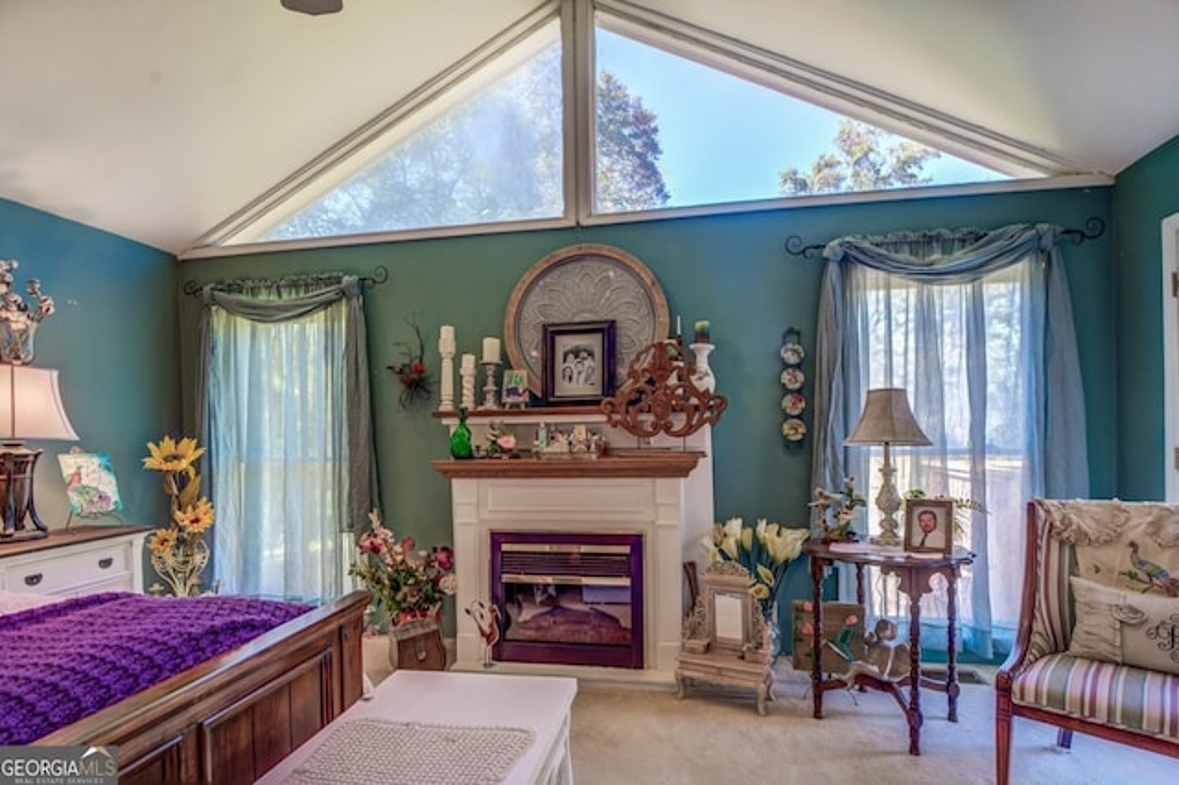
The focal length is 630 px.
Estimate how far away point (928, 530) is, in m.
2.654
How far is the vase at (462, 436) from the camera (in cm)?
346.4
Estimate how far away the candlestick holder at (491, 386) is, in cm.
364.1
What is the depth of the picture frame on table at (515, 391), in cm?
355.5
